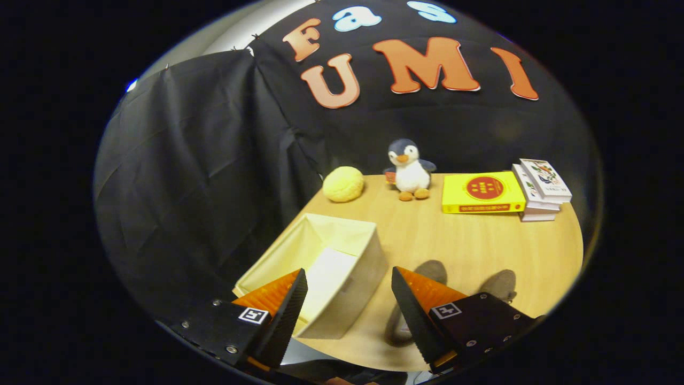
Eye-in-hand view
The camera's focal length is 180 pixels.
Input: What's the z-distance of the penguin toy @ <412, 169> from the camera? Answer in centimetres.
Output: 53.9 centimetres
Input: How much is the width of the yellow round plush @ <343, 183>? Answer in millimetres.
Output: 153 millimetres
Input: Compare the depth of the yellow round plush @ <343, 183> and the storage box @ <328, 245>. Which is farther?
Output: the yellow round plush
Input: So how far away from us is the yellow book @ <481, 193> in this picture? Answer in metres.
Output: 0.408 metres
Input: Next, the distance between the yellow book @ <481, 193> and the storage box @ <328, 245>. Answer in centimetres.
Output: 47.9 centimetres
